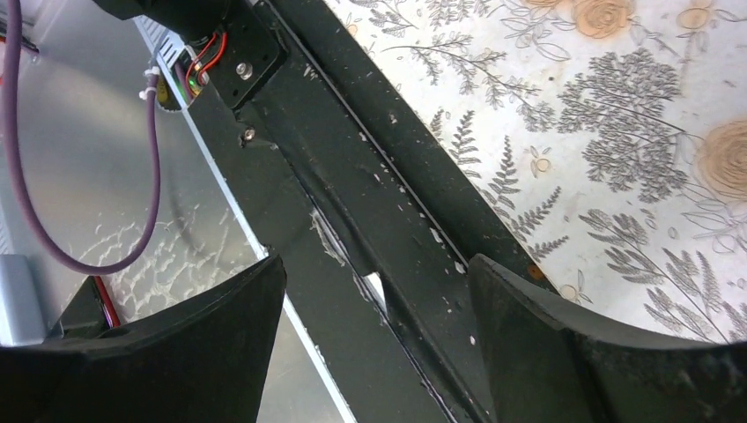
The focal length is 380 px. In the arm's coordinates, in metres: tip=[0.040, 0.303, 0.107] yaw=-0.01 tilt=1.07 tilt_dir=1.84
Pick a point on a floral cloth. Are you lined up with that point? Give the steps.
Floral cloth: at (577, 96)
Where the gripper would land, going straight down: (450, 263)
Error right in the image ≈ 0.077 m
Error up in the image ≈ 0.094 m
Image right, in the arm's axes = (cos(yaw), sin(yaw)) = (cos(-0.01), sin(-0.01)) = (1.000, -0.010)
Image up, in the arm's axes = (-sin(yaw), cos(yaw)) = (0.010, 1.000)
Move = error right · image right + error up · image up = 0.077 · (1.000, -0.010) + 0.094 · (0.010, 1.000) = (0.078, 0.093) m
Goal = tip + move = (0.040, 0.303) + (0.078, 0.093) = (0.118, 0.396) m
Length of the move = √(0.078² + 0.093²) = 0.121 m
Lined up (within 0.02 m)? 0.121 ≥ 0.02, so no
